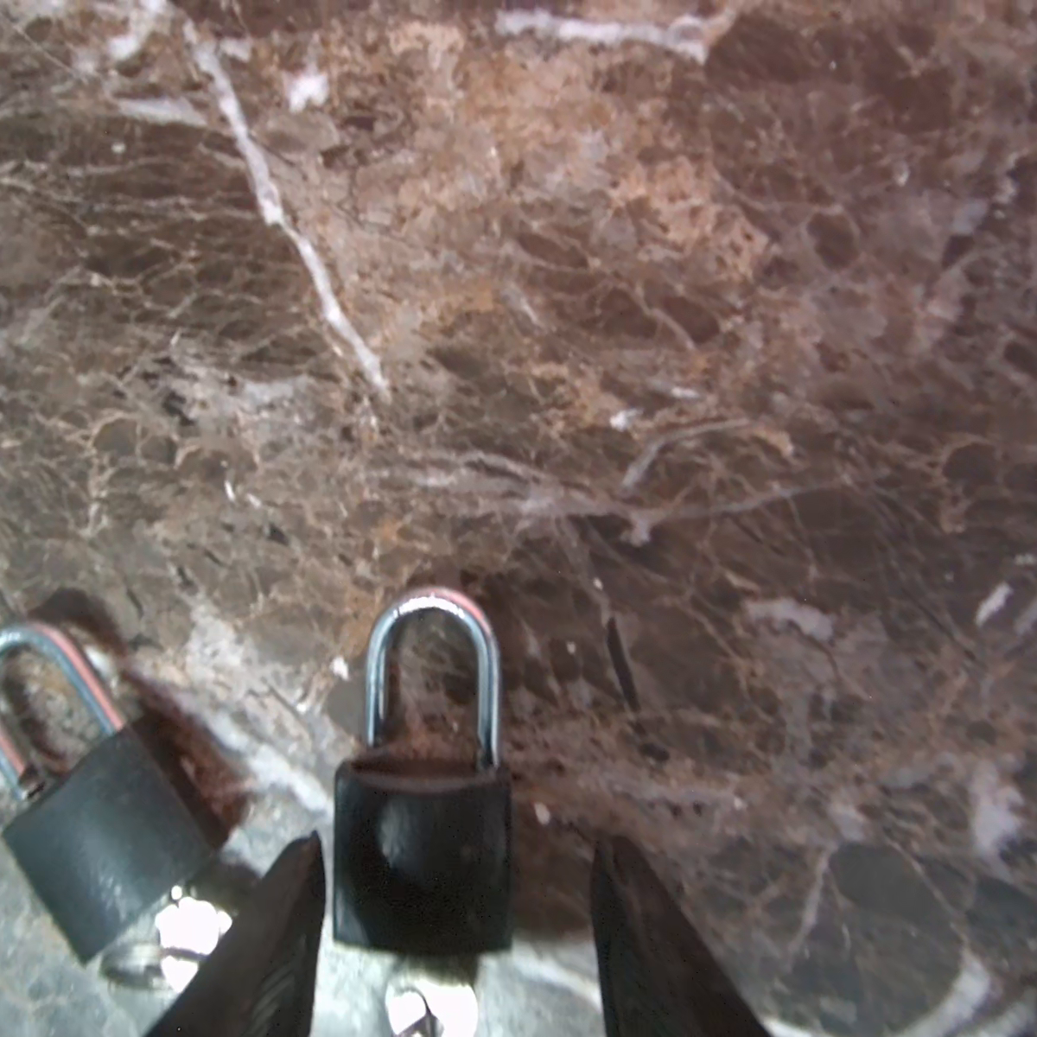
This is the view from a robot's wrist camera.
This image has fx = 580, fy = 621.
What's the actual width across the small dark padlock at pixel (422, 815), in centimeters? A rough figure will do. -> 3 centimetres
